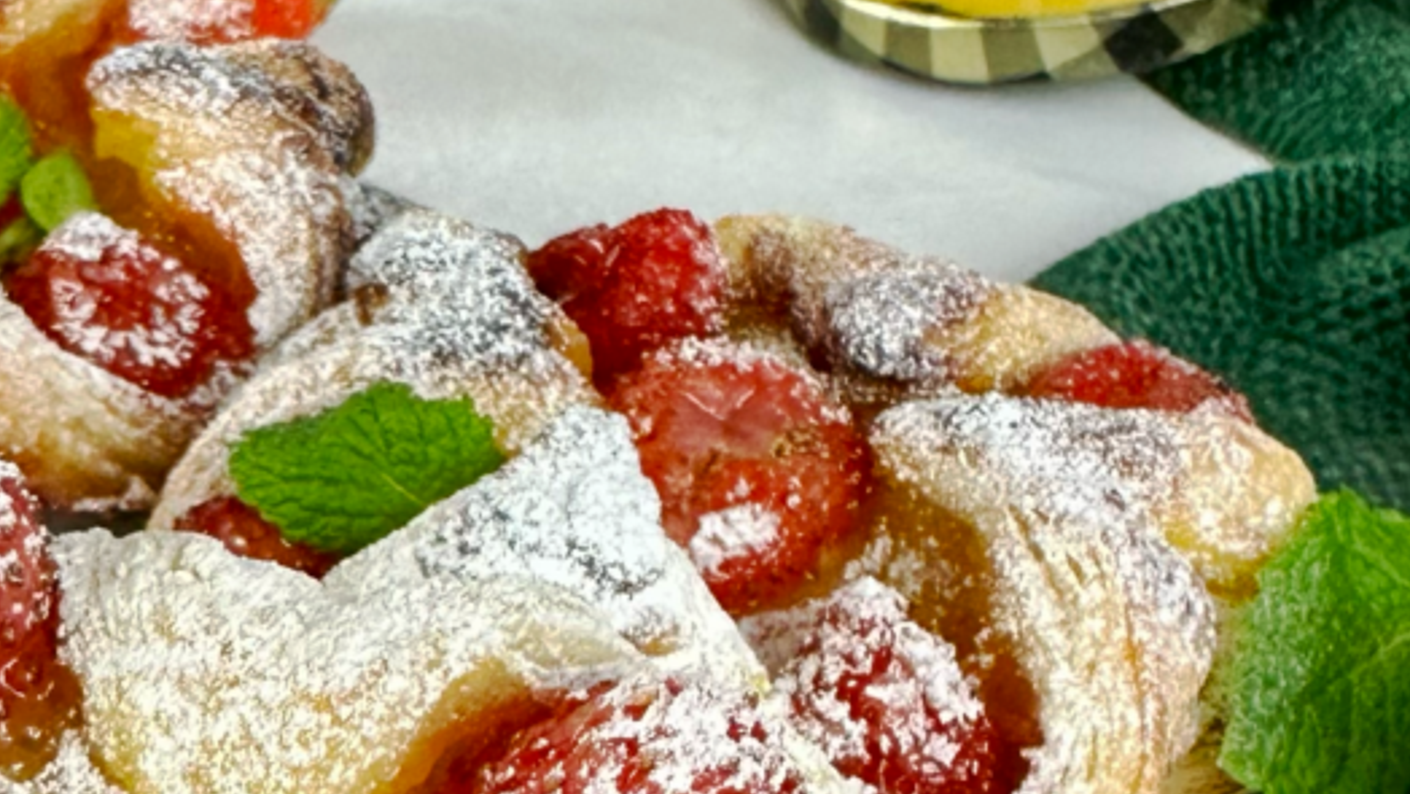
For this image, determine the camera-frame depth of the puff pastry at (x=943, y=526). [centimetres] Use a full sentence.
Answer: Relative to the camera, the puff pastry at (x=943, y=526) sits at a depth of 33.7 cm.
